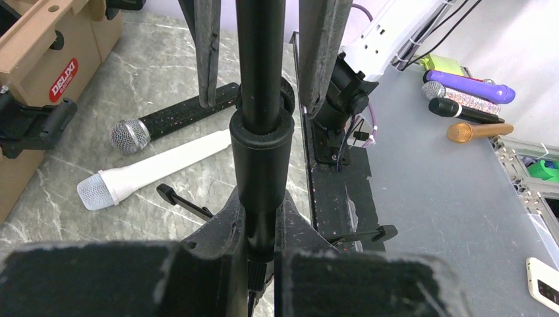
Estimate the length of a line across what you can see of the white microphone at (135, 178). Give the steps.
Physical size ~ 21.0 cm
Edge pixels: (80, 197), (224, 149)
Size in the image = sqrt((224 - 80)**2 + (197 - 149)**2) = 152 px
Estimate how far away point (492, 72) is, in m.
1.001
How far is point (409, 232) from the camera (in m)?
0.496
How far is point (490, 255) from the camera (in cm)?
52.0
